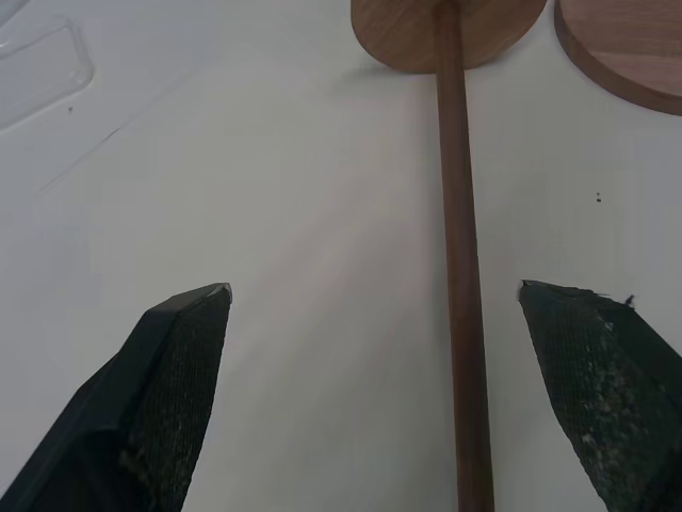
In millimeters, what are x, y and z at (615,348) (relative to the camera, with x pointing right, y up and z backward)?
(45, -15, -68)

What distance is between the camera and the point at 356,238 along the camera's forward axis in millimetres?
197

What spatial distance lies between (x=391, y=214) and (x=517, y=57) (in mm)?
116

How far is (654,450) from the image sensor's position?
60 millimetres

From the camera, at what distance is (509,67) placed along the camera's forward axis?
0.726 feet

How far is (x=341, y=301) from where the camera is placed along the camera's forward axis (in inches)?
7.24

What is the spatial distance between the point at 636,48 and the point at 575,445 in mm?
206

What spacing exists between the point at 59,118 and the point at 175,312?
0.963 feet

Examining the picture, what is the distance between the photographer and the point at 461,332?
5.56 inches

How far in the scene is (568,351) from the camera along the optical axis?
0.267ft

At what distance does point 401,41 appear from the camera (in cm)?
21.4

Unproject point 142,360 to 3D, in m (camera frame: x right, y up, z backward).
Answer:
(-0.031, -0.016, -0.065)

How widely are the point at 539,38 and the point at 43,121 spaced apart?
32.6 cm

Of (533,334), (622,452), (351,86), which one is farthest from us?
(351,86)

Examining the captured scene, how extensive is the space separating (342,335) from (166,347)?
0.372ft

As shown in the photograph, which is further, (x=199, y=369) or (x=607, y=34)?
(x=607, y=34)

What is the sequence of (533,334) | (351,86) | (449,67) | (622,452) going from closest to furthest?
(622,452) → (533,334) → (449,67) → (351,86)

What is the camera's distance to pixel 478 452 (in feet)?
0.378

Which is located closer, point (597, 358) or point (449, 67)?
point (597, 358)

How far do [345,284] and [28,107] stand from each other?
0.936ft

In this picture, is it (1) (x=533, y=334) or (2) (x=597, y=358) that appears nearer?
(2) (x=597, y=358)

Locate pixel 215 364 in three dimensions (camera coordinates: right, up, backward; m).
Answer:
(-0.028, -0.024, -0.093)

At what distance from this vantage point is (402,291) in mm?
181
